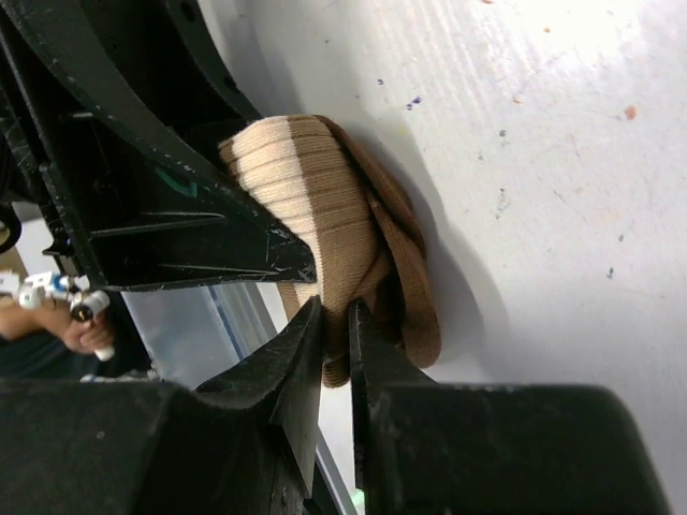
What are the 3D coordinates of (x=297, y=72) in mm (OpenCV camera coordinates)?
(-23, -76, 176)

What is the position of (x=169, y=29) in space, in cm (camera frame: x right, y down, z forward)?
(-7.0, -8.7, 16.0)

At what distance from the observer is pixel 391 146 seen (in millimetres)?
151

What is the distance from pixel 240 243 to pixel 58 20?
83 millimetres

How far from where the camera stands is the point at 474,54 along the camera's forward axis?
0.381 ft

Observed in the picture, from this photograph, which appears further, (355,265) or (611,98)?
(355,265)

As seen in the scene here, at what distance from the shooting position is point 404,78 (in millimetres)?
137

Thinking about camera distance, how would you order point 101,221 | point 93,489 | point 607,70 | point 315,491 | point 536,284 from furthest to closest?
point 315,491
point 101,221
point 536,284
point 607,70
point 93,489

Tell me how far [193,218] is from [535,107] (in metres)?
0.11

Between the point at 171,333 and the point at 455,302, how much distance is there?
0.45 m

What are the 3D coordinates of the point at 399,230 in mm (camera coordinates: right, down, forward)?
(16, -9, 144)

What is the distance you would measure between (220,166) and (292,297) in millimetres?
53

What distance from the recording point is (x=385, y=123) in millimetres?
149

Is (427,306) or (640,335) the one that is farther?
(427,306)

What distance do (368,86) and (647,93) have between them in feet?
0.28

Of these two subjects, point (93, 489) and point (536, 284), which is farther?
point (536, 284)

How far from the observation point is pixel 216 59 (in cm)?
17.6

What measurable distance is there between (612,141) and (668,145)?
0.01m

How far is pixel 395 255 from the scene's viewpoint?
5.54 inches

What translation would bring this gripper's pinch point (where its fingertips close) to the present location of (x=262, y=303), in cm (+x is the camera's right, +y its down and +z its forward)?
(-5.6, 1.4, 13.8)

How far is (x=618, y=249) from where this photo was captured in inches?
4.15

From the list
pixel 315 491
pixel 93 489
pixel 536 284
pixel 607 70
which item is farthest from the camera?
pixel 315 491

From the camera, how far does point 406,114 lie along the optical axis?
0.14m

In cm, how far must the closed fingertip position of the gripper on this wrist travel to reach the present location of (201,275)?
5.1

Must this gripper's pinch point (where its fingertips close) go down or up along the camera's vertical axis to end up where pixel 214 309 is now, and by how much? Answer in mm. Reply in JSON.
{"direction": "down", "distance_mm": 27}

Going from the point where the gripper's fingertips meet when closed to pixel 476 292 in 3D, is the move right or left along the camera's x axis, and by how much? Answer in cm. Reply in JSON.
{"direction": "right", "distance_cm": 4.8}

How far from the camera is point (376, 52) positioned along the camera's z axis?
14.1cm
